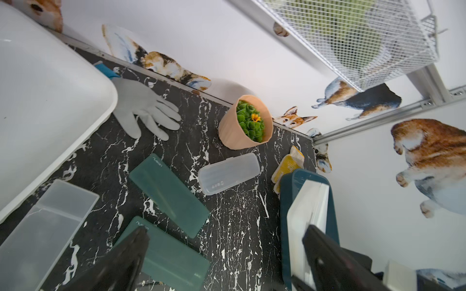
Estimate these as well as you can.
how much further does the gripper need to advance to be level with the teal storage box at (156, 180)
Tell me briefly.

The teal storage box at (156, 180): 22.2 centimetres.

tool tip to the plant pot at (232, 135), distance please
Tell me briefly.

35.6 centimetres.

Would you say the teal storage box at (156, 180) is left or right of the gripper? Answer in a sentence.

Pretty sure it's left.

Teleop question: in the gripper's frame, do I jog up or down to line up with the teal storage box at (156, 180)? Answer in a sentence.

Go down.

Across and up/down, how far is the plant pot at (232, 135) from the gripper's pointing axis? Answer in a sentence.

It's 1.2 centimetres right and 9.9 centimetres down.

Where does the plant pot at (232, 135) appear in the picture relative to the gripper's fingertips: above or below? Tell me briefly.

The plant pot at (232, 135) appears above the gripper's fingertips in the picture.

